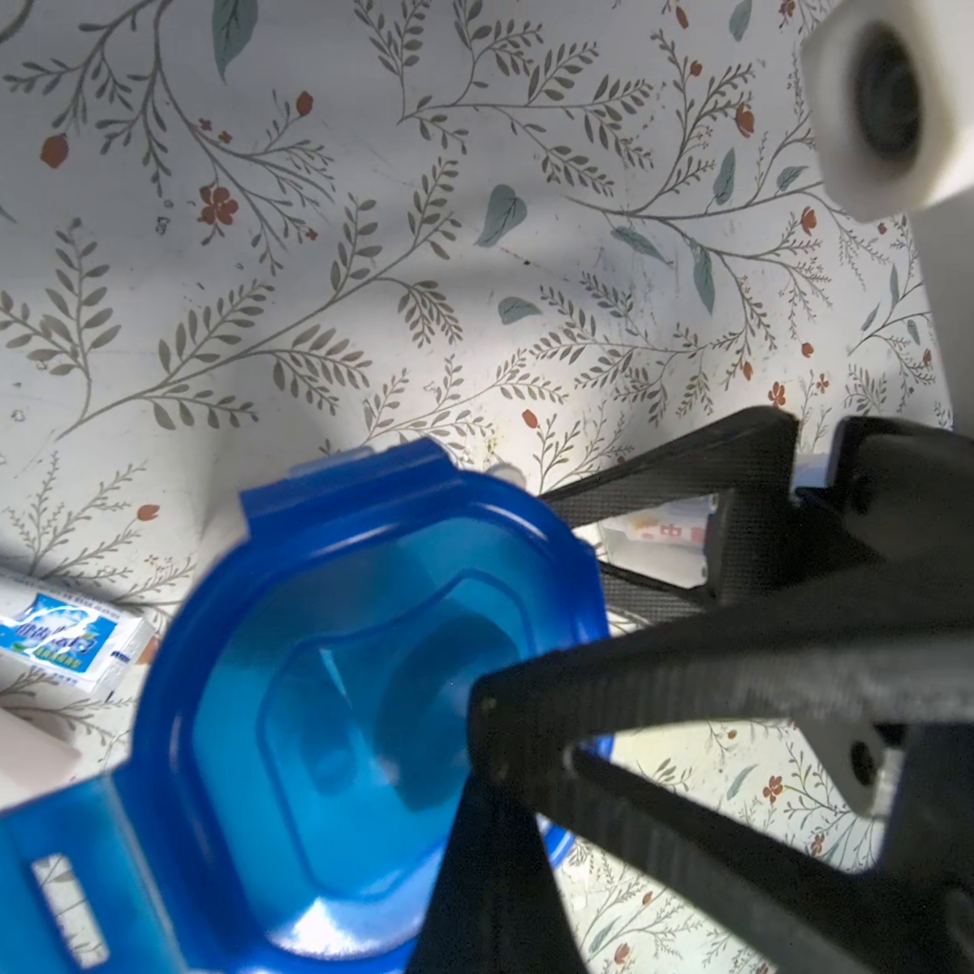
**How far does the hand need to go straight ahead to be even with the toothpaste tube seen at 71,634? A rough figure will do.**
0.08 m

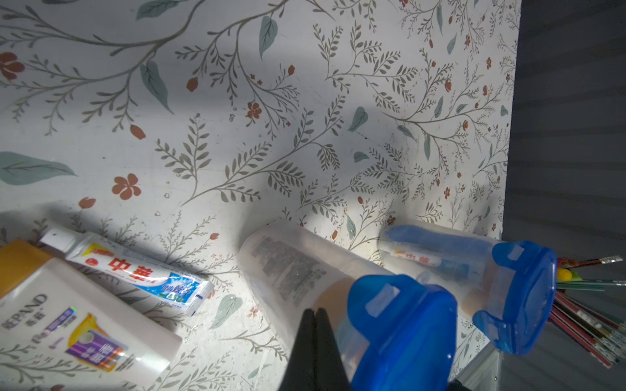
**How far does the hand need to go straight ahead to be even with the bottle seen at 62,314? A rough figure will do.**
0.02 m

